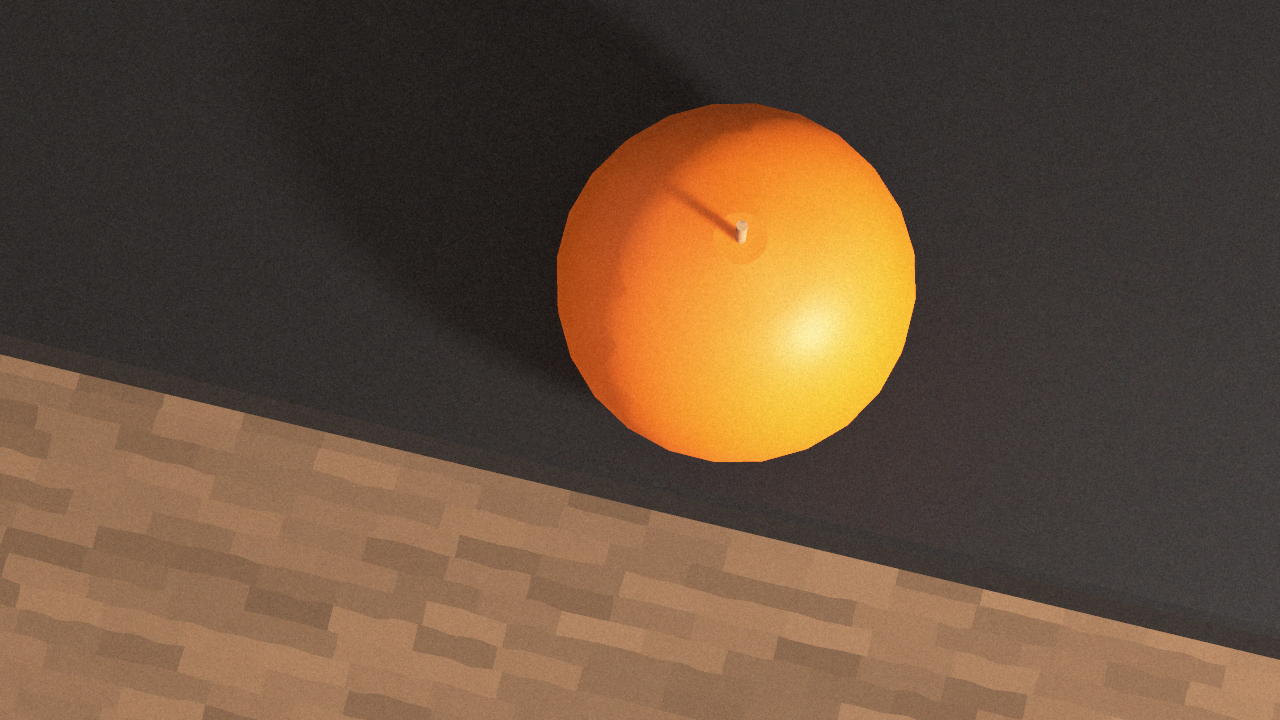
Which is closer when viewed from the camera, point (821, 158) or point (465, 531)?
point (821, 158)

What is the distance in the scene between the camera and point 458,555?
175.8 centimetres

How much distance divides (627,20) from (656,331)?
0.121 metres

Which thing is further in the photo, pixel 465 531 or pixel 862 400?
pixel 465 531

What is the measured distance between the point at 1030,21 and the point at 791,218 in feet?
0.406

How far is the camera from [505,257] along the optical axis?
814mm

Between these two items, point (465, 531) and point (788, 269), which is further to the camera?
point (465, 531)

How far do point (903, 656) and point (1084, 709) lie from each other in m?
0.099

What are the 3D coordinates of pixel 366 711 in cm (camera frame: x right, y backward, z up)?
(-14.4, -173.9, -18.5)

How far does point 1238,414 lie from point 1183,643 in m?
0.963

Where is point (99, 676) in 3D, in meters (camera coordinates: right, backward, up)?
(-0.286, -1.743, -0.167)

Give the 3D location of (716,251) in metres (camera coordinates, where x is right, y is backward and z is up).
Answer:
(0.017, -0.734, 0.024)

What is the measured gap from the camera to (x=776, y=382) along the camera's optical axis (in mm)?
739

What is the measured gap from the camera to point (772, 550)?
175.9 centimetres

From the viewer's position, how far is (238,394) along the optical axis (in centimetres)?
81.2

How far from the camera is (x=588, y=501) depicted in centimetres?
176.5

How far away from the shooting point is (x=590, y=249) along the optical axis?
0.748 m

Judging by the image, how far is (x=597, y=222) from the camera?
74.9 cm

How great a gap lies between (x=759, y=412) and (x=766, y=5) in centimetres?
13.3

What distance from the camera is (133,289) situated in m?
0.812

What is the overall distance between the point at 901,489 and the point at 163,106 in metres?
0.207
